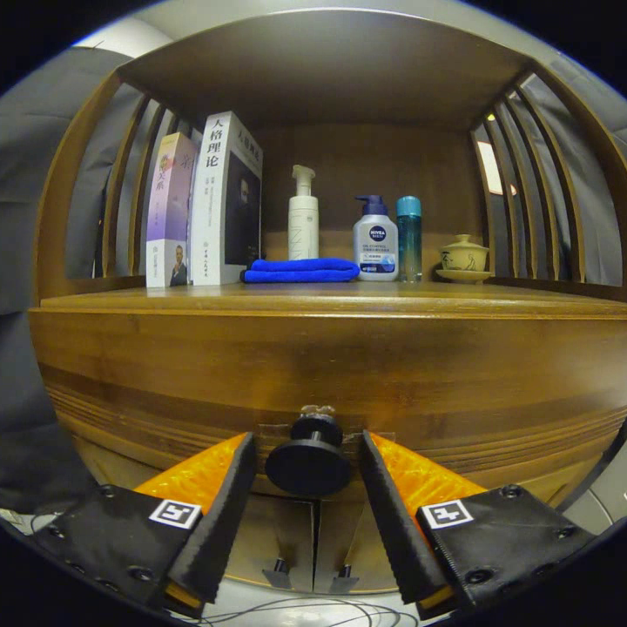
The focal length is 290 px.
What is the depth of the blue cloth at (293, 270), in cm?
34.3
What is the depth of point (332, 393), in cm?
14.3
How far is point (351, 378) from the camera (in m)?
0.140
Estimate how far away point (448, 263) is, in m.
0.389
